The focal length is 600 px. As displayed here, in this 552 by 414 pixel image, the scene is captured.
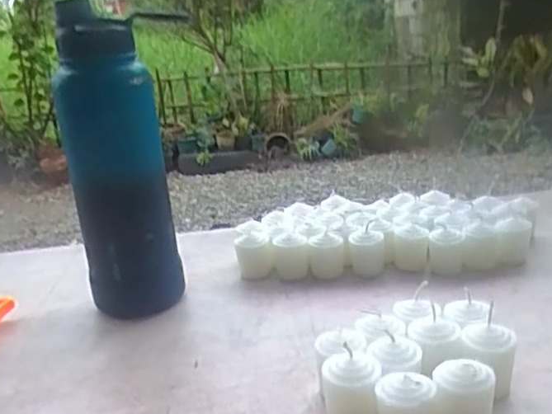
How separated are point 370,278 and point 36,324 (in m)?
0.345

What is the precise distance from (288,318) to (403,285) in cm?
12.8

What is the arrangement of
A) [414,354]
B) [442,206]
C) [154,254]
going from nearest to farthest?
[414,354] → [154,254] → [442,206]

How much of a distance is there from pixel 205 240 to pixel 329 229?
0.678ft

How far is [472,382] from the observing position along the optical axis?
36.3cm

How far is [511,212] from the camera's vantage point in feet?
2.213

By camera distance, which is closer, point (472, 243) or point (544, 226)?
point (472, 243)

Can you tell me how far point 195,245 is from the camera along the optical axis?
0.785 metres

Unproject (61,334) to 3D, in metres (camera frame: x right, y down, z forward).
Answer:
(-0.203, 0.121, 0.575)

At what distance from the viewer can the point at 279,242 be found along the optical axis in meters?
0.654

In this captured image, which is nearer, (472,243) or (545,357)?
(545,357)

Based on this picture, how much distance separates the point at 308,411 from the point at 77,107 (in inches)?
13.23

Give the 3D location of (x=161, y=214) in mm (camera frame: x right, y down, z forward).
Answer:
(-111, 8, 585)

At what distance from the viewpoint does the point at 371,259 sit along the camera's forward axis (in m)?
0.644

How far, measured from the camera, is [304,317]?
563mm

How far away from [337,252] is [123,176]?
0.236 meters

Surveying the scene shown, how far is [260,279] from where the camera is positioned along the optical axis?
0.651m

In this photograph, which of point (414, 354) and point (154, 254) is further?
point (154, 254)

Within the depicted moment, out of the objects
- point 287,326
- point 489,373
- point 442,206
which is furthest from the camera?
point 442,206

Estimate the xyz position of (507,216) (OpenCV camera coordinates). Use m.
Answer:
(0.262, 0.011, 0.671)

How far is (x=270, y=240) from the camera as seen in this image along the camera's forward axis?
2.158ft

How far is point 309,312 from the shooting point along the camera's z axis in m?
0.570

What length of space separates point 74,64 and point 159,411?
0.305m
